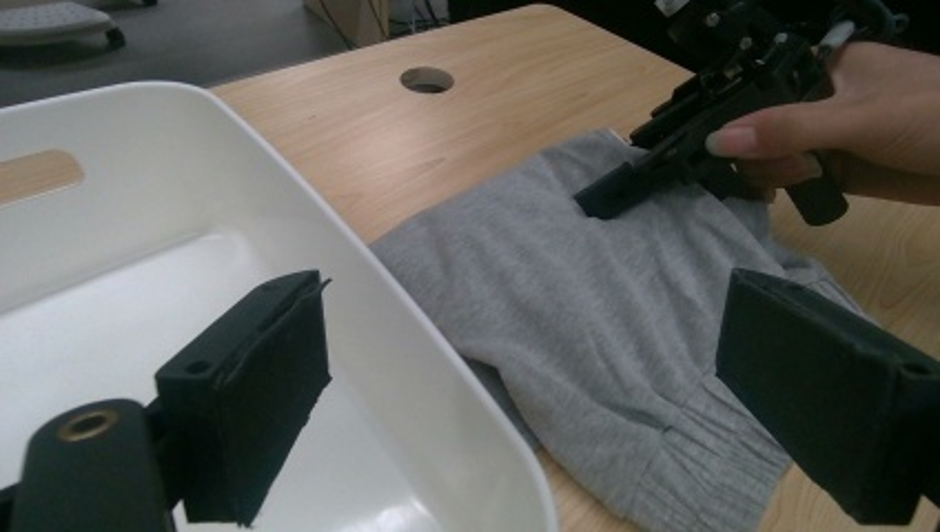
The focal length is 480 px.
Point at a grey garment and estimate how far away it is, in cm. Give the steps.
Pixel: (575, 300)
Edges: (507, 173), (784, 469)
Apparent size = √((784 - 507)² + (469 - 173)²) = 405 px
Actual size ≈ 21.7 cm
Distance from the camera = focal length × actual size / apparent size = 480 × 21.7 / 405 = 25.7 cm
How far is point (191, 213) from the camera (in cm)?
28.4
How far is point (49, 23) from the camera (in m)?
1.444
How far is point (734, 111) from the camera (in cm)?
25.0
